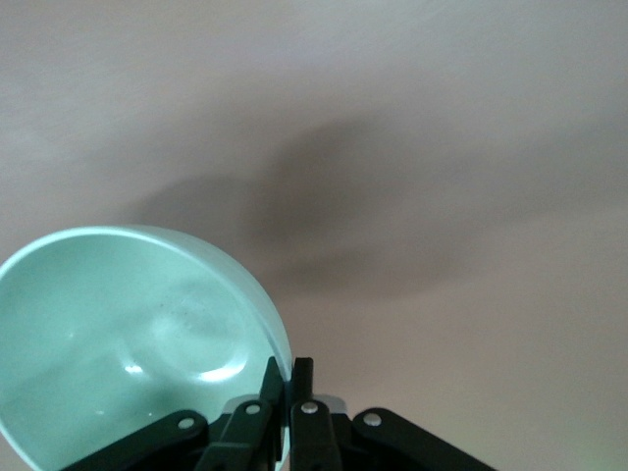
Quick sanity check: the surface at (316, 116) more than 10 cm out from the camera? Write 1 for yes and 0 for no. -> 1
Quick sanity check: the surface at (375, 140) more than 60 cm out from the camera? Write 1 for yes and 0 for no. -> 0
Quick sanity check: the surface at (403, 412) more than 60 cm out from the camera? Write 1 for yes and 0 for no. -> 0
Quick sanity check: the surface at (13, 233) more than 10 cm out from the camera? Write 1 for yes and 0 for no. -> 1
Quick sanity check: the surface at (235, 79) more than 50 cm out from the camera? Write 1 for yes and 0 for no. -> 0
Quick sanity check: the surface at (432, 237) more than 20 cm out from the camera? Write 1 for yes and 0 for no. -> 1
